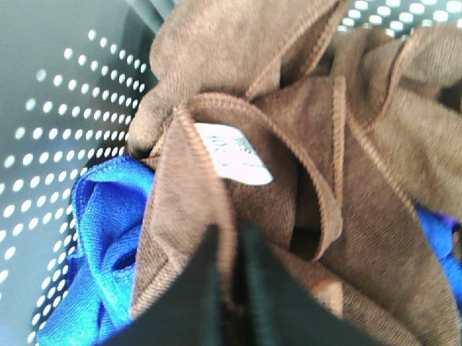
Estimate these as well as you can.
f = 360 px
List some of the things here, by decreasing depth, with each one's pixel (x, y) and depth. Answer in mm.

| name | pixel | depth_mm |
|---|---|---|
| blue cloth | [437, 231] | 195 |
| brown cloth | [353, 129] | 178 |
| blue cloth | [109, 202] | 177 |
| gray perforated basket | [75, 74] | 137 |

